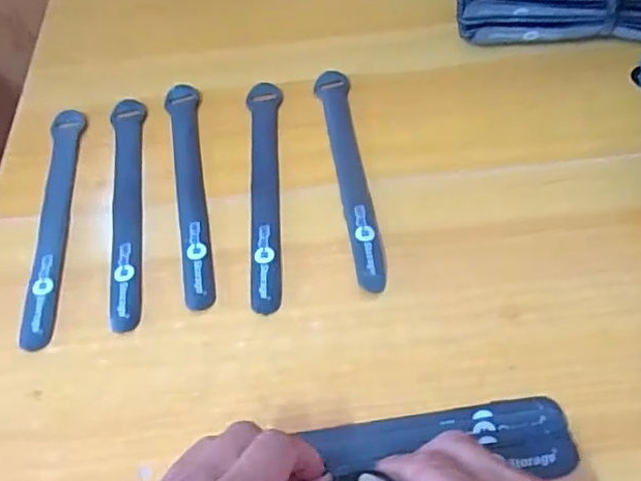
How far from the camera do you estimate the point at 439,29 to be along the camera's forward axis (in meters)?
0.51

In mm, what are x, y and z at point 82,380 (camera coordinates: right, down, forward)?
(-144, 85, 385)

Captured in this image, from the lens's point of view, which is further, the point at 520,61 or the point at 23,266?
the point at 520,61

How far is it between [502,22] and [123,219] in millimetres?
322

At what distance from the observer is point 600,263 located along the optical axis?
1.280 feet

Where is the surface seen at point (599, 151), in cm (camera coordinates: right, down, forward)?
(20.4, -6.5, 44.3)

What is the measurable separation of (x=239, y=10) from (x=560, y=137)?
29.9cm

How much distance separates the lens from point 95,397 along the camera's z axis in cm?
37.9

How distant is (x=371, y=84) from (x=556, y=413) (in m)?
0.28

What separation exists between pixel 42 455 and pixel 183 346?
0.315 feet

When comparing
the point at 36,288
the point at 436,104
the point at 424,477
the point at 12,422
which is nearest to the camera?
the point at 424,477

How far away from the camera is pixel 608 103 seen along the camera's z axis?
1.514 feet

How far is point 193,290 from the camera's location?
1.334ft

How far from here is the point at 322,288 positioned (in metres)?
0.40

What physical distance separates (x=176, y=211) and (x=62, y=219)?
8.3 cm

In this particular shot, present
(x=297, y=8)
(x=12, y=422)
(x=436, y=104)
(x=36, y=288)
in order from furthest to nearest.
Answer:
(x=297, y=8), (x=436, y=104), (x=36, y=288), (x=12, y=422)

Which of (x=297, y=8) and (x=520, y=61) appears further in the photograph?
(x=297, y=8)

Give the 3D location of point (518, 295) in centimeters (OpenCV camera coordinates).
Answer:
(12.4, 3.5, 38.3)

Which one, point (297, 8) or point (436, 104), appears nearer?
point (436, 104)

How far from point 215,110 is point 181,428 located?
9.70 inches

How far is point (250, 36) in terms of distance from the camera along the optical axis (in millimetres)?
539

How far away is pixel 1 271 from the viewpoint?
42.3 centimetres

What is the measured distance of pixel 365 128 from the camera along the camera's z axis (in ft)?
1.53
